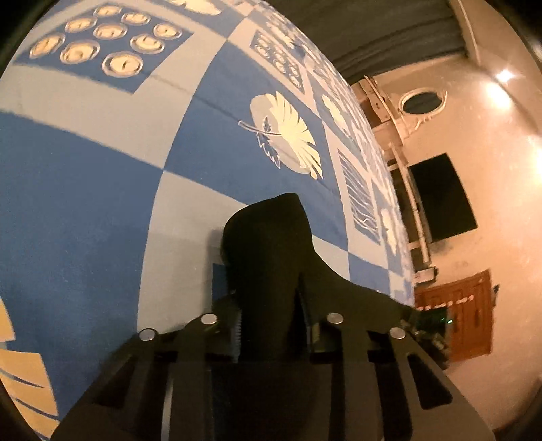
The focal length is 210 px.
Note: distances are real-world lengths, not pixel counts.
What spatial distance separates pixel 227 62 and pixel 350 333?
262mm

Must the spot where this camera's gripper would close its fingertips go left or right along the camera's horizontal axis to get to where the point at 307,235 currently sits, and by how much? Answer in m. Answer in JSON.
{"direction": "right", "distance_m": 0.023}

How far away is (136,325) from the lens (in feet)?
0.226

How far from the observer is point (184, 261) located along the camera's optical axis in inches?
3.81

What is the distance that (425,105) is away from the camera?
1.806 metres

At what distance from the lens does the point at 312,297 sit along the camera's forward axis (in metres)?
0.095

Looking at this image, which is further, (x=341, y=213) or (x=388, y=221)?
(x=388, y=221)

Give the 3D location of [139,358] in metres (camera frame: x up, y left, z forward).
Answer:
(-0.046, 0.047, 0.051)

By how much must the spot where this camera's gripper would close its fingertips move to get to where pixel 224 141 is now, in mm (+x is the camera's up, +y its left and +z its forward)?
(97, 34, 10)

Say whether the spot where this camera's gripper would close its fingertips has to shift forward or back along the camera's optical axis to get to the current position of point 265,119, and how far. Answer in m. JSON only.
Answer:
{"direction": "forward", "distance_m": 0.061}

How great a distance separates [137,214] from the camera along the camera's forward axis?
0.084m

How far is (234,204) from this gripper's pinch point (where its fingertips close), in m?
0.054

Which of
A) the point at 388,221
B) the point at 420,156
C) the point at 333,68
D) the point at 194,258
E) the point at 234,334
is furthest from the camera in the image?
the point at 420,156

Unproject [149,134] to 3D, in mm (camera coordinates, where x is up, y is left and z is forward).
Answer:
(53, 71, 96)

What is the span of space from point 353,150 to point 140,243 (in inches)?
18.82

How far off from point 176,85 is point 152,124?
5.0 centimetres

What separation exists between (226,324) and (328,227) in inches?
6.74

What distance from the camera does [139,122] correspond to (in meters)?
0.093

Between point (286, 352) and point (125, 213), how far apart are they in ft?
0.317

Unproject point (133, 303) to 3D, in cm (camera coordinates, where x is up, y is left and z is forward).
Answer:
(-3.3, 6.0, 7.2)

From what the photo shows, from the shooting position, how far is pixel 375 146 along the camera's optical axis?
880 millimetres

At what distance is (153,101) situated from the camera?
4.01 inches

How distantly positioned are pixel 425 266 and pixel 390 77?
2.720 m

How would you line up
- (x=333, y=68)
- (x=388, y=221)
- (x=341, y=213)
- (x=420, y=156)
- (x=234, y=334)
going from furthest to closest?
(x=420, y=156)
(x=333, y=68)
(x=388, y=221)
(x=341, y=213)
(x=234, y=334)

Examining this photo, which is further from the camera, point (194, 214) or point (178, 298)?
point (194, 214)

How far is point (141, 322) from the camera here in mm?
71

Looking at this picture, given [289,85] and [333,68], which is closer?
[289,85]
